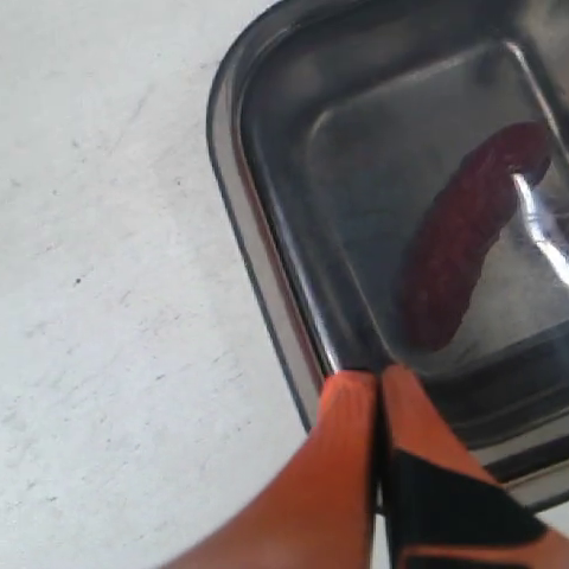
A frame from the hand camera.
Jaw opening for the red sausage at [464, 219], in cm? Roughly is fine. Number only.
3
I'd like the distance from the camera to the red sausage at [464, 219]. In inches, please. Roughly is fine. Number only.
9
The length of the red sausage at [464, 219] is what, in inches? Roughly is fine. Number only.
4
